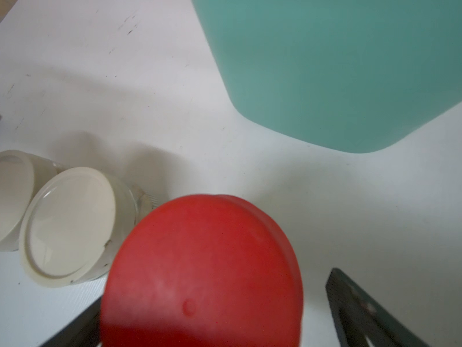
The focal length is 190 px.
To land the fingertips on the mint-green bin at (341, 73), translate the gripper 56 mm right, 85 mm up and 49 mm forward.
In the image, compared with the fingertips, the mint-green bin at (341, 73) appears higher.
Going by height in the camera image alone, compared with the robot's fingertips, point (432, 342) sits lower.
